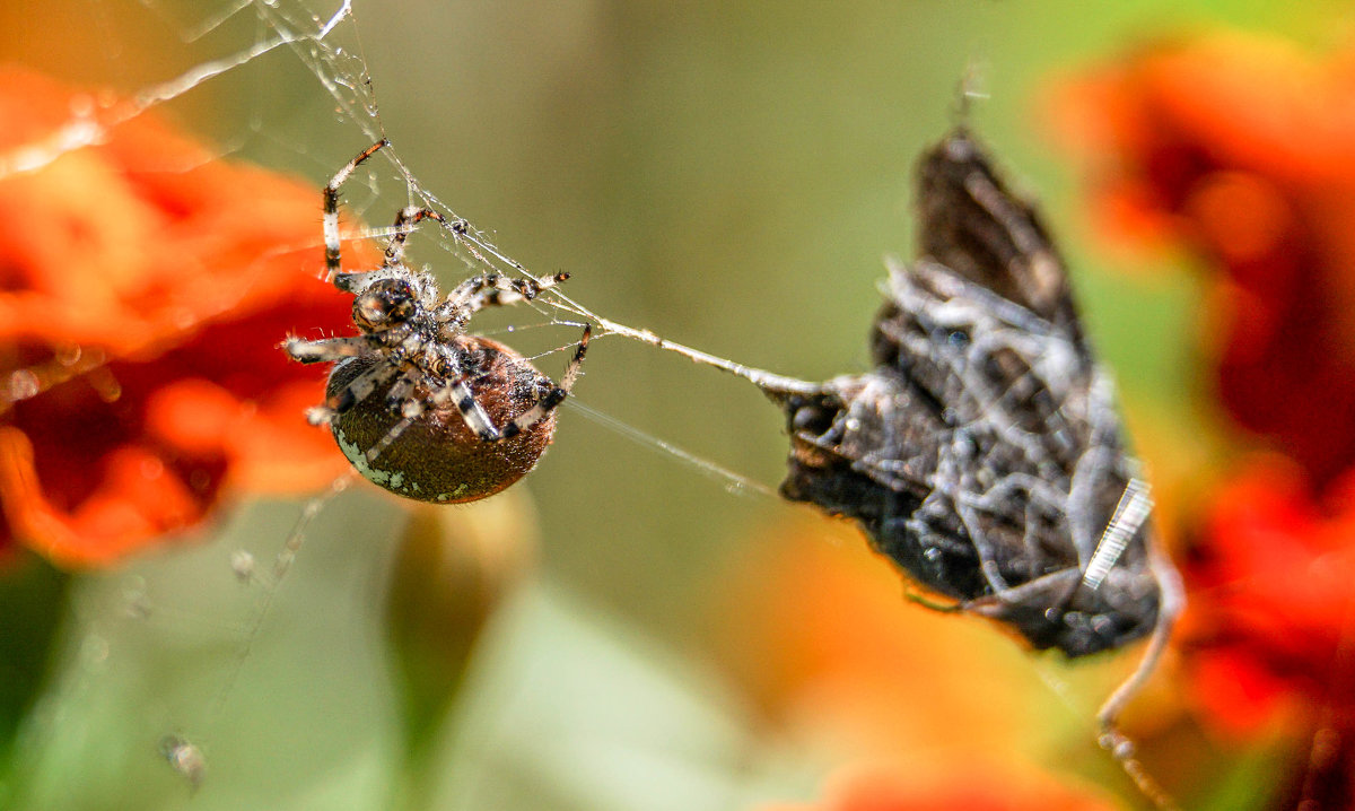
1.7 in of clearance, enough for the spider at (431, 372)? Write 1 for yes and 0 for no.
1
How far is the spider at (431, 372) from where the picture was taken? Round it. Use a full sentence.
The estimated depth of the spider at (431, 372) from the camera is 10 cm.
